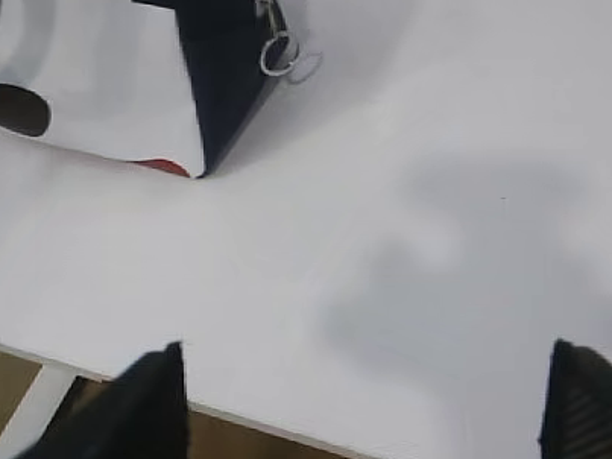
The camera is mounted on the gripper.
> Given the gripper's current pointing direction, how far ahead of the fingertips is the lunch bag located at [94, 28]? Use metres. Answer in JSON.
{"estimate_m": 0.332}
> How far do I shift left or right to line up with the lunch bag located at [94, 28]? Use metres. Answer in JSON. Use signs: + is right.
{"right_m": -0.143}
